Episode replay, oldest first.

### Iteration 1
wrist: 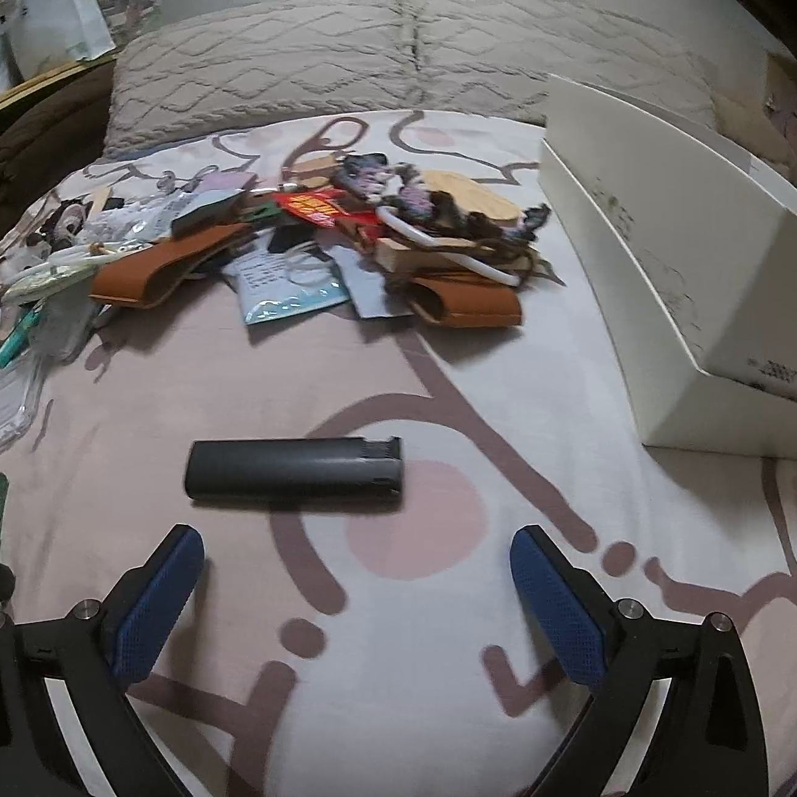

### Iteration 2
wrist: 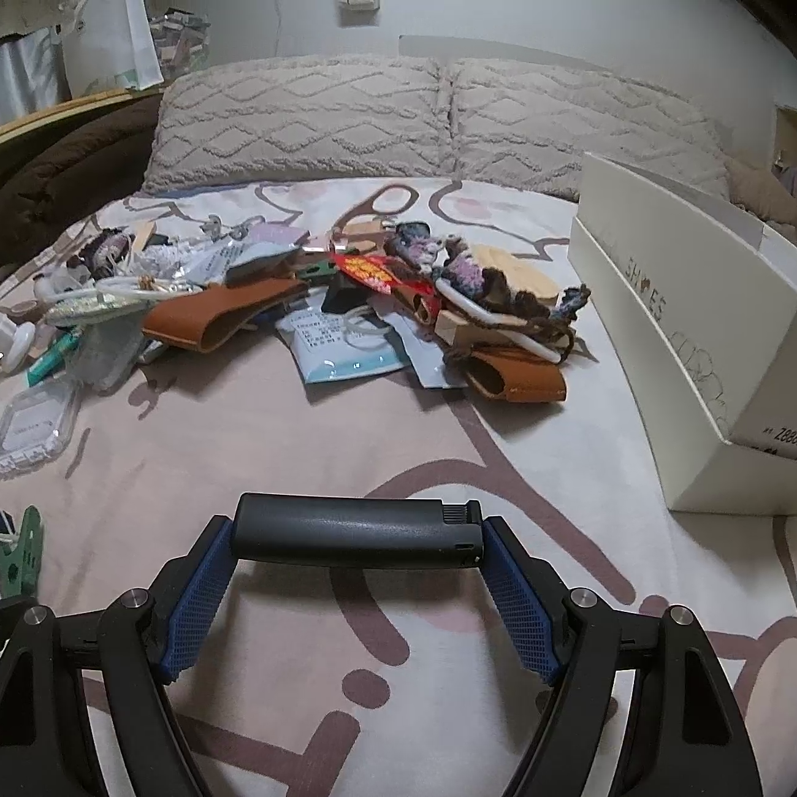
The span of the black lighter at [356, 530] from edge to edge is 21 mm.
